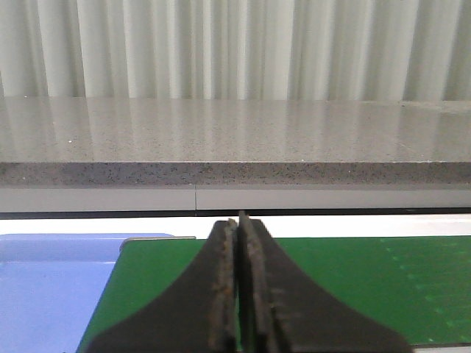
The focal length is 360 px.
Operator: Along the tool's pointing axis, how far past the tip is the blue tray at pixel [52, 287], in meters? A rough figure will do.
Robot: Roughly 0.25m.
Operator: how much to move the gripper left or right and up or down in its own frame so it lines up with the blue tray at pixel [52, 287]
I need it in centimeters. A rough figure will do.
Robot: It's 21cm left and 21cm down in the gripper's frame.
